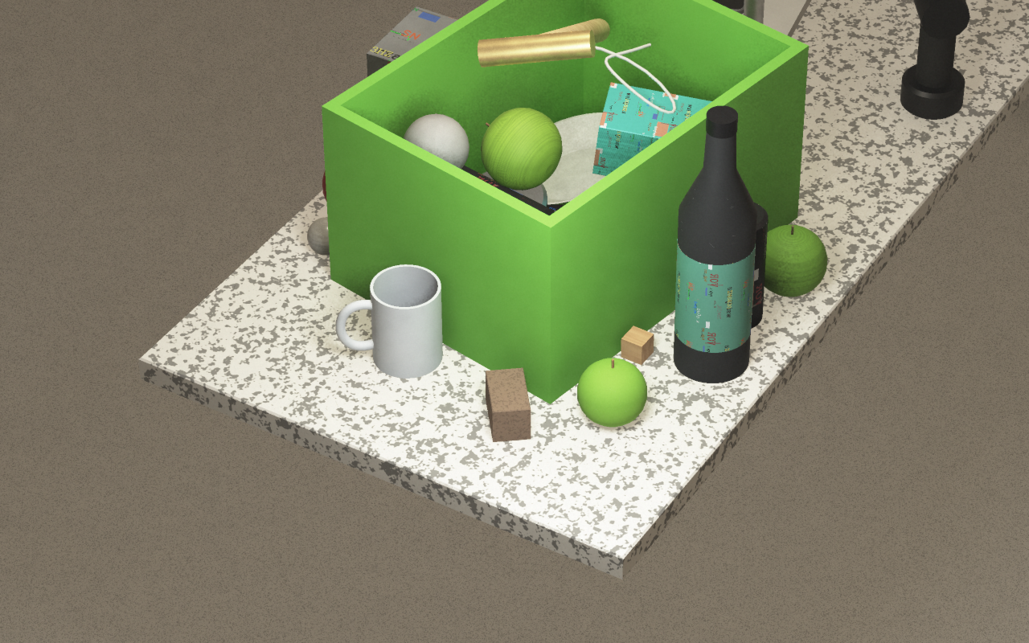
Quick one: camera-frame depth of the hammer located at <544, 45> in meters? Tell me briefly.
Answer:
Close to 3.07 m.
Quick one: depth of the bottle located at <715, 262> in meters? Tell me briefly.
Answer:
Close to 3.09 m.
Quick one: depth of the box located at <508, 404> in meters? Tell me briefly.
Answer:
Close to 3.11 m.
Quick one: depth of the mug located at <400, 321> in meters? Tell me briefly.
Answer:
Close to 3.15 m.
